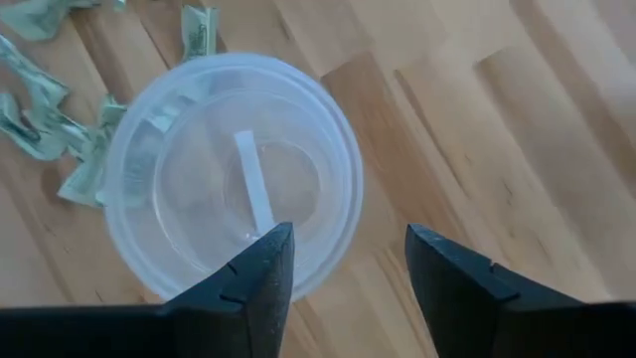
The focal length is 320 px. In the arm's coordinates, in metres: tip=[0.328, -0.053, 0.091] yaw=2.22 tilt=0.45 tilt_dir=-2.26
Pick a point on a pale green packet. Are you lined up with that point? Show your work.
Pale green packet: at (34, 16)
Where the gripper would land: (356, 220)
Error right in the image ≈ -0.231 m
Error up in the image ≈ 0.144 m
Image right, in the arm's axes = (cos(yaw), sin(yaw)) = (cos(2.22), sin(2.22)) = (-0.605, 0.797)
Image up, in the arm's axes = (-sin(yaw), cos(yaw)) = (-0.797, -0.605)
Move = error right × image right + error up × image up = -0.231 × (-0.605, 0.797) + 0.144 × (-0.797, -0.605) = (0.025, -0.271) m
Goal = tip + move = (0.328, -0.053) + (0.025, -0.271) = (0.353, -0.324) m
Distance to move = √(0.025² + (-0.271)²) = 0.272 m
Lined up (within 0.02 m)? 0.272 ≥ 0.02, so no
